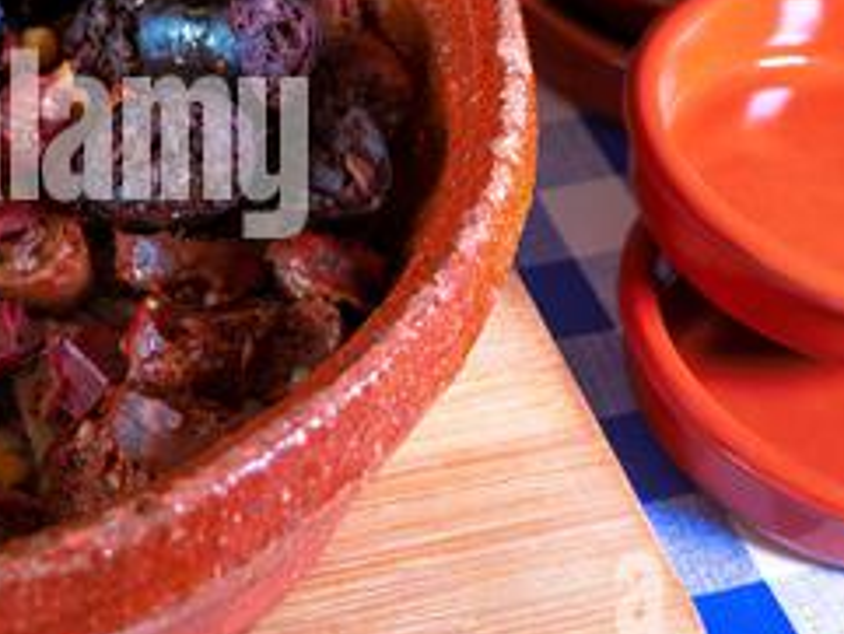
Is the spot at column 106, row 436 in front of the spot at column 590, row 190, as seen from the camera? -> Yes
What depth would a depth sensor at the camera report for the chunk of meat near column 190, row 29? [millimeters] -> 592 millimeters
Tell me the distance from the viewpoint to the spot at column 337, row 274. [millimeters] -> 568 millimeters
What's the depth of the spot at column 155, row 138 in this frame? [millimeters] -> 583 millimeters
Roughly how far is the spot at column 106, row 436 from the chunk of meat near column 190, row 29 in the actual scene? [millimeters] -> 107 millimeters
From the spot at column 337, row 274, how far is the spot at column 590, row 190? [millimeters] -> 127 millimeters
